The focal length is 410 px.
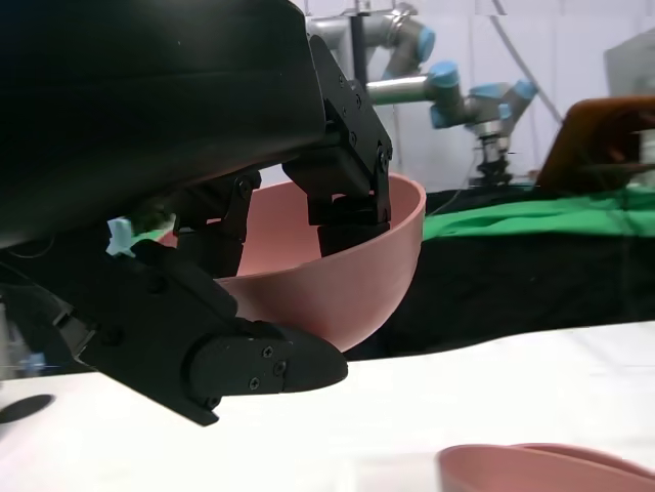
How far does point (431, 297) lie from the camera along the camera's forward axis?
74.3 cm

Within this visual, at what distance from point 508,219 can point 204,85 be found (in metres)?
0.79

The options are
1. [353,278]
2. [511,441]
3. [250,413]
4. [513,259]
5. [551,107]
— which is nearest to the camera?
[353,278]

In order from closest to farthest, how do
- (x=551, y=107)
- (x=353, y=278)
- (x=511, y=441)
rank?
(x=353, y=278) → (x=511, y=441) → (x=551, y=107)

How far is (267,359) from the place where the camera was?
4.16 inches

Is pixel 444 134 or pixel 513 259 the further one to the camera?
pixel 444 134

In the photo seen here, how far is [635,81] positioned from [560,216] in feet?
3.17

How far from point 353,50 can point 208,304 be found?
116.0 centimetres

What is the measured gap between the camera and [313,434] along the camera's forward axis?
0.35 m

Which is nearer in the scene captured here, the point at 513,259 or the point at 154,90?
the point at 154,90

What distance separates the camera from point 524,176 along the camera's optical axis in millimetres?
1395

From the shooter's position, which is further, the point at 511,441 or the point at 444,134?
the point at 444,134

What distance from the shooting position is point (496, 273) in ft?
2.42

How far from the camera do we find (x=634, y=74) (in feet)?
4.43

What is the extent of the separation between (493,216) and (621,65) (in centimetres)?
107.3

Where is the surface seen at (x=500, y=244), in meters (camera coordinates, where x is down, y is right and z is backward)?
(-0.003, 0.308, -0.742)

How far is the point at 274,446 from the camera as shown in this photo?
33.7 centimetres

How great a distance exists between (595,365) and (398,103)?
37.24 inches

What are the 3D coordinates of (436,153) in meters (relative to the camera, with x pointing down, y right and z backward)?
(-0.433, 0.482, -1.890)

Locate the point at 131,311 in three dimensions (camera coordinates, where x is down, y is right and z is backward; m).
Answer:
(0.014, -0.043, -0.085)

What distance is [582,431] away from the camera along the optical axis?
0.31m

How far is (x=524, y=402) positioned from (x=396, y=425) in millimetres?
116

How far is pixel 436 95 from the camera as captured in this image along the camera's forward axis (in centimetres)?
111.7
